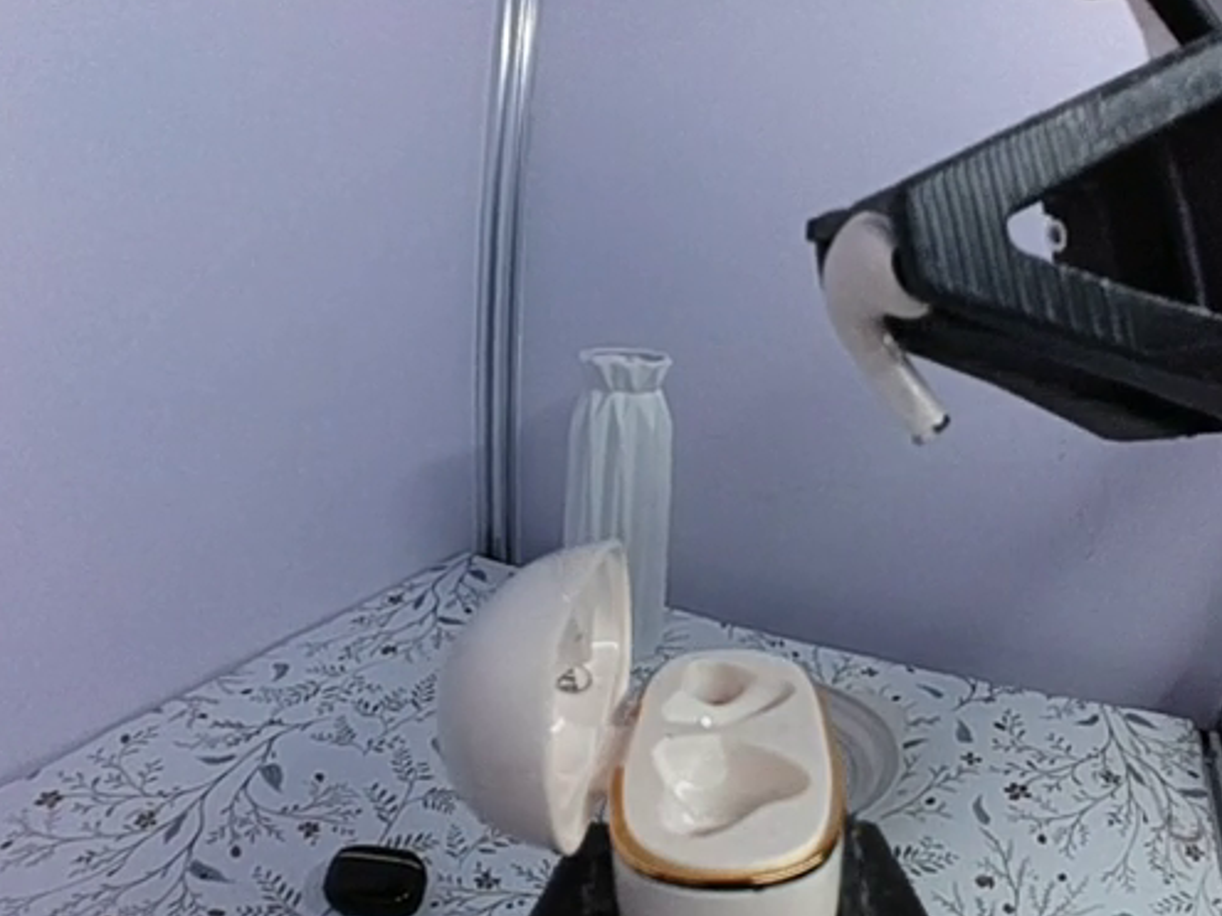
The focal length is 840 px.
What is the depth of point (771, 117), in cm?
68.1
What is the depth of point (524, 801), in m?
0.064
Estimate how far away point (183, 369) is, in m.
0.495
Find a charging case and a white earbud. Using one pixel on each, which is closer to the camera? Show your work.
Charging case: at (722, 840), depth ~ 6.8 cm
White earbud: at (882, 309), depth ~ 10.7 cm
Depths: 6.8 < 10.7
Closer to the camera: charging case
